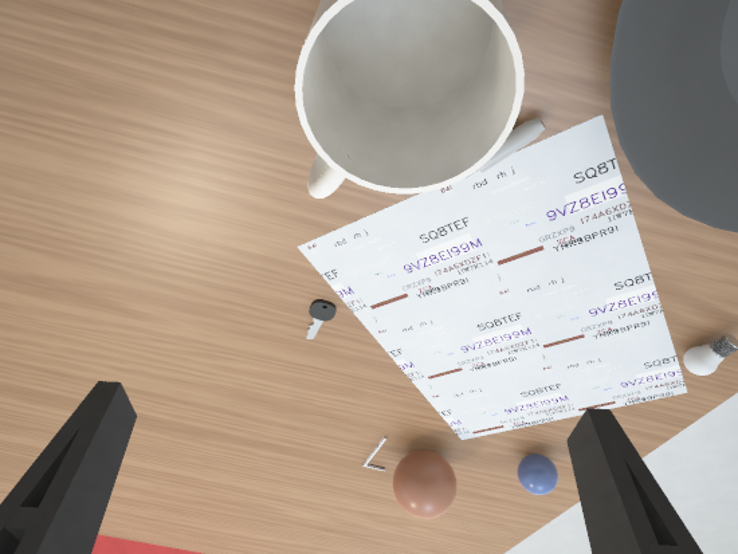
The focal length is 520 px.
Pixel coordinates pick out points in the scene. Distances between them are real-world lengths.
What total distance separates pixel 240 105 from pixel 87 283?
21.8 centimetres

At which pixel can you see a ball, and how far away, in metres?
(424, 484), 0.519 metres

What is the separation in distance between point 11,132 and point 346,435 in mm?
404

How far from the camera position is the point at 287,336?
44.8 centimetres

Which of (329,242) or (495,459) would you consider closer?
(329,242)

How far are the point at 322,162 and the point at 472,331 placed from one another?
212mm

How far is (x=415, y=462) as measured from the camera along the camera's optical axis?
53.6 cm

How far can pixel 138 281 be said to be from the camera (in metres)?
0.411

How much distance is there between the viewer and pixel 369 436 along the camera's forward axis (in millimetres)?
556

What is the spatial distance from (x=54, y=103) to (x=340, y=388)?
1.068 feet

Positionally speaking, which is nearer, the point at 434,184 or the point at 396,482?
the point at 434,184

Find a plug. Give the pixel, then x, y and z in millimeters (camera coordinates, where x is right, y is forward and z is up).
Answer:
(515,141), at (83, 299, 76)

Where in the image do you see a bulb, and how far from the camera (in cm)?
(710,354), 40.8 cm

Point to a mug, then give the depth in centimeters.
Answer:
[407, 74], 28.2 centimeters

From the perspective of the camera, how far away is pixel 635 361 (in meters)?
0.444

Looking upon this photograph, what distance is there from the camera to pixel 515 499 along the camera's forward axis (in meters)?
0.637

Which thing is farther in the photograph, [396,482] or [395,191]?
[396,482]

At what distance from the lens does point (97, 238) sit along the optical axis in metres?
0.382

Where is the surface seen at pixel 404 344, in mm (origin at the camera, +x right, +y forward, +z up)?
(30, 446, -57)

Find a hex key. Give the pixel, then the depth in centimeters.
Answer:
(372, 455), 57.6 centimeters

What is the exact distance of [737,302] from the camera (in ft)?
1.283

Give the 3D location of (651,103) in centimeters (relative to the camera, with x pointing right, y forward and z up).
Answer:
(14.4, 27.4, 8.9)
